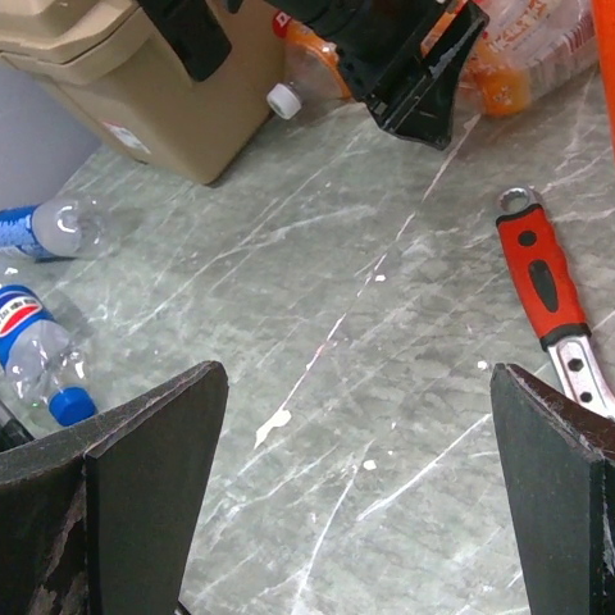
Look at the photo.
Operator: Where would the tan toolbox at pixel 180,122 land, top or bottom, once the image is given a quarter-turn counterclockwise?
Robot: bottom
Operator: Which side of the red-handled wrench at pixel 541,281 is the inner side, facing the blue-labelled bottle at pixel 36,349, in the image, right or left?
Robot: left
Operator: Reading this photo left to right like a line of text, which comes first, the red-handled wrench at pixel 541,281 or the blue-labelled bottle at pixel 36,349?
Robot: the blue-labelled bottle
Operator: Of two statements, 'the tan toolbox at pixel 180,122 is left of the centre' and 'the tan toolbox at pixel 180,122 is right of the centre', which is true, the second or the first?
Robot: the first
